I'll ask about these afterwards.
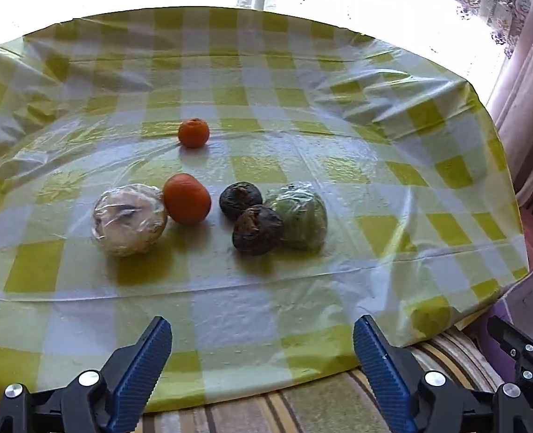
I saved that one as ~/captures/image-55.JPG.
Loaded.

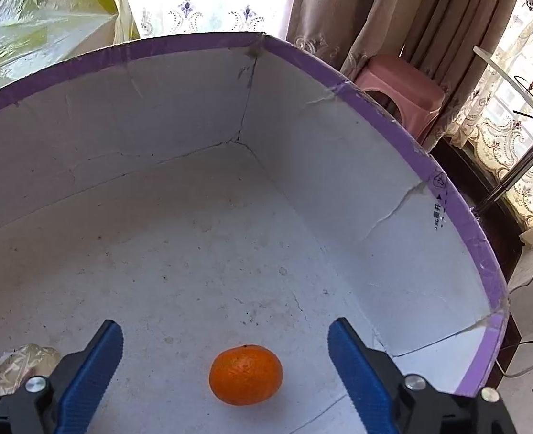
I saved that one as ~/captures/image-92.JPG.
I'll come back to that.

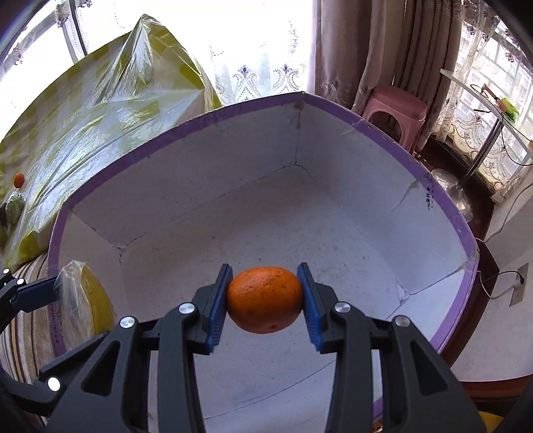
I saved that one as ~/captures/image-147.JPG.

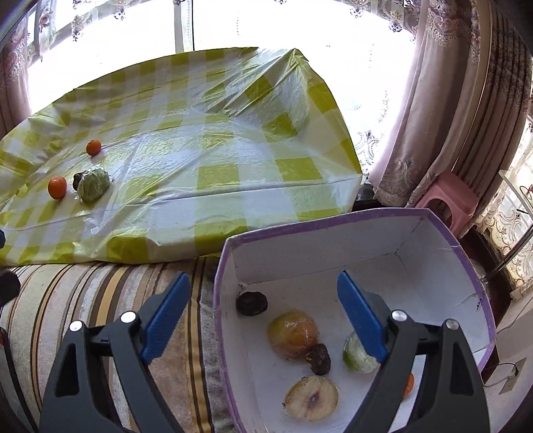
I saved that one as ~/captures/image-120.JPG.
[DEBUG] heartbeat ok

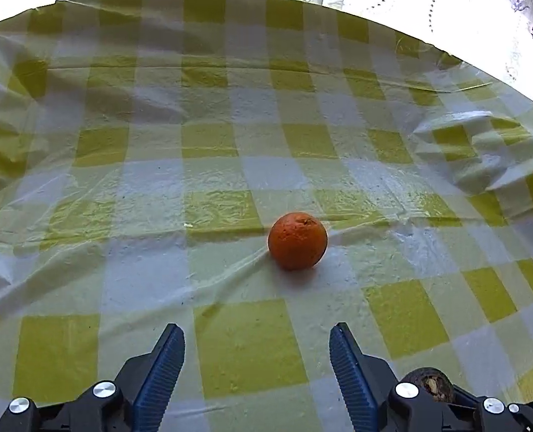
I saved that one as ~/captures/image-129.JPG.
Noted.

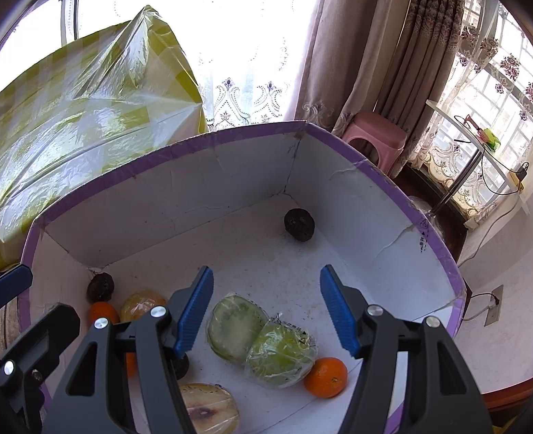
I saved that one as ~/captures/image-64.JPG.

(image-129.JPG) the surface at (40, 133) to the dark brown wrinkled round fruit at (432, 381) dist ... 40.6 centimetres
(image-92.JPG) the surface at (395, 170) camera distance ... 16.0 centimetres
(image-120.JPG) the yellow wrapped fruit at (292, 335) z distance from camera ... 21.0 centimetres
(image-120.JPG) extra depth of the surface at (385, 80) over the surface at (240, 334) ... 45.5 centimetres
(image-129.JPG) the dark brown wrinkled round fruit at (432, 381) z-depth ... 13.2 centimetres
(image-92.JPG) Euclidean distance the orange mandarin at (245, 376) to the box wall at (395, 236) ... 11.8 centimetres
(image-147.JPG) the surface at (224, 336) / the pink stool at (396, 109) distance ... 97.7 centimetres
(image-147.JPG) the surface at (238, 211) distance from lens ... 25.1 centimetres
